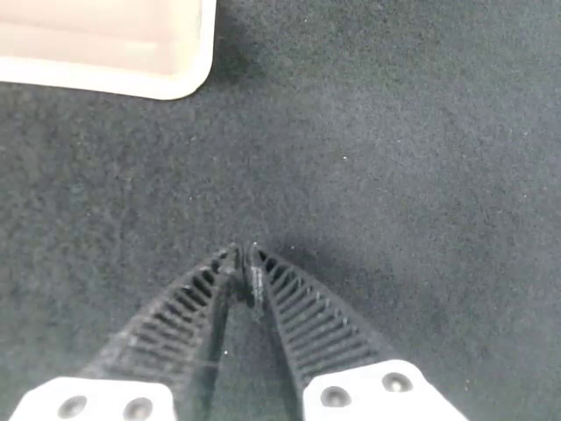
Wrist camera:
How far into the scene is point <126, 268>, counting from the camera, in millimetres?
134 mm
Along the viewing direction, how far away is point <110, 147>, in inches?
5.4 in
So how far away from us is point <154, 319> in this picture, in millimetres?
93 mm
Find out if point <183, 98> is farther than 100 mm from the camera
Yes
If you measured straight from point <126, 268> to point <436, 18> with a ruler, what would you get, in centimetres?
15.9 cm
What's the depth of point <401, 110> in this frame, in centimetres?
16.0 cm
